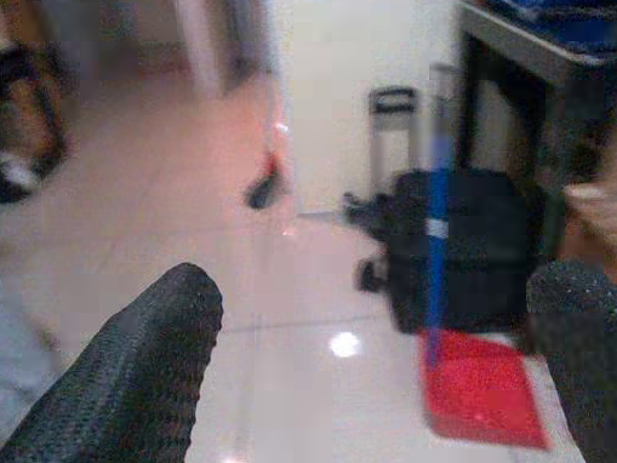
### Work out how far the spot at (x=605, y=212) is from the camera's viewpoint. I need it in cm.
~79.3 cm.

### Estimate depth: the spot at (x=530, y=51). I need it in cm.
~90.5 cm.

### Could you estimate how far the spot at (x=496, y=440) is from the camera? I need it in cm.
~90.0 cm.

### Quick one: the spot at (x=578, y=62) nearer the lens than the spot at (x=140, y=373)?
No.

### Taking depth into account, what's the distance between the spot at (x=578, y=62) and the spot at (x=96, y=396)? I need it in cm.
~90.2 cm.

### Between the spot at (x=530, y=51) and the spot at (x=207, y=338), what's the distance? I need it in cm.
~98.3 cm.

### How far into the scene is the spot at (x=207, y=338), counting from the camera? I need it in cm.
~9.4 cm.

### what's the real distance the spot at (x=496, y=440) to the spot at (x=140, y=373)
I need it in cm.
~99.0 cm.

